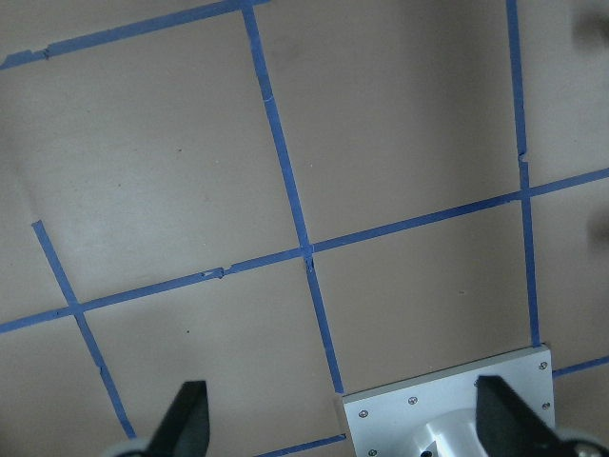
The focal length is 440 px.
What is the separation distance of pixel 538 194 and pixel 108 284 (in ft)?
1.510

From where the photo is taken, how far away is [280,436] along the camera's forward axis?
0.538m

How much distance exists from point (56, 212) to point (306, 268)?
0.253 metres

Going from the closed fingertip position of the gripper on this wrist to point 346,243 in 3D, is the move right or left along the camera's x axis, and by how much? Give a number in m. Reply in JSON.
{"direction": "right", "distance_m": 0.031}

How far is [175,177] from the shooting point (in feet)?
1.409

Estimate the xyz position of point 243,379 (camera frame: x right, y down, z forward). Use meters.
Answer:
(-0.073, 0.173, 0.508)

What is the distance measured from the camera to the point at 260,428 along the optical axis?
1.744 ft

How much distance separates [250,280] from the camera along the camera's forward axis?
47.1cm

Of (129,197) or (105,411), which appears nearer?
(129,197)

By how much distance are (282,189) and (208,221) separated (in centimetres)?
8.0

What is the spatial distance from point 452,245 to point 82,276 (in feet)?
1.277

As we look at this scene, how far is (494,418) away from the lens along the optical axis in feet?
0.430

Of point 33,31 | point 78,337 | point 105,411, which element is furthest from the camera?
point 105,411

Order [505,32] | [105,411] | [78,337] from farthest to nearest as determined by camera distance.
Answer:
[105,411]
[78,337]
[505,32]

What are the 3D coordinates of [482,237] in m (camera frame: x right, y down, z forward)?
(0.192, 0.010, 0.481)

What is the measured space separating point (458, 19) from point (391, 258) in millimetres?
241

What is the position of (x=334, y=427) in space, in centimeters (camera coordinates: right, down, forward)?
(3.4, 24.4, 54.2)

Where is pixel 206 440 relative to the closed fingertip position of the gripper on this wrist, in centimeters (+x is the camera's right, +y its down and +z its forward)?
(-4.4, 1.1, -1.7)

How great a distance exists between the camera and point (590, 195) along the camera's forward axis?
1.565 ft

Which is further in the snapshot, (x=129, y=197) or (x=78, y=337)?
(x=78, y=337)

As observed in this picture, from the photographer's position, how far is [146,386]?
0.498m

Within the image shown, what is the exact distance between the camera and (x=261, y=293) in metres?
0.477

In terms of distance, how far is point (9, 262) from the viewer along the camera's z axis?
1.439 feet

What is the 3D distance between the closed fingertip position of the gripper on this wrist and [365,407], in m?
0.403

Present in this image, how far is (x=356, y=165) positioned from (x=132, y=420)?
0.386 m

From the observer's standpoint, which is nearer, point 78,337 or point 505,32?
point 505,32

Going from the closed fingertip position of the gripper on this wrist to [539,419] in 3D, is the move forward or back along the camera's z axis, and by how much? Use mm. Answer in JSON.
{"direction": "back", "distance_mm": 44}
